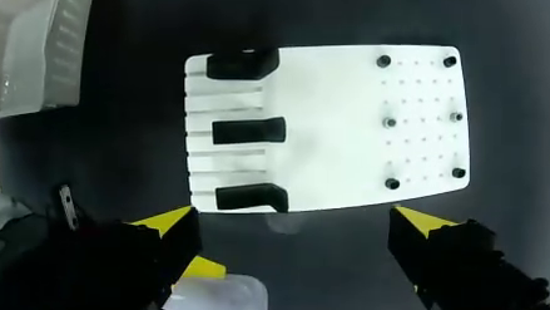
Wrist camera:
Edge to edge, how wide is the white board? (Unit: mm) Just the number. 156
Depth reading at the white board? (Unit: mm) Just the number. 247
